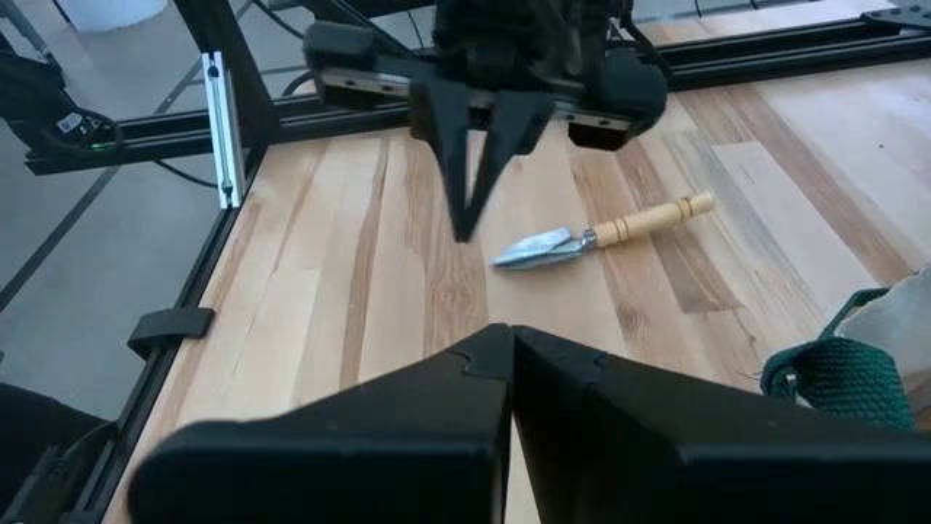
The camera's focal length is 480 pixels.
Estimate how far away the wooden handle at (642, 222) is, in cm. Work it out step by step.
Actual span ~ 9.6 cm
Edges: (597, 236), (714, 200)
Apparent span = sqrt((714 - 597)**2 + (236 - 200)**2) = 122 px
Distance = focal length * actual span / apparent span = 480 * 9.6 / 122 = 37.8 cm
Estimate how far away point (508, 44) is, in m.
0.234
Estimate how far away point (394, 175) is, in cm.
46.5
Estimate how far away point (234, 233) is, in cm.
43.4
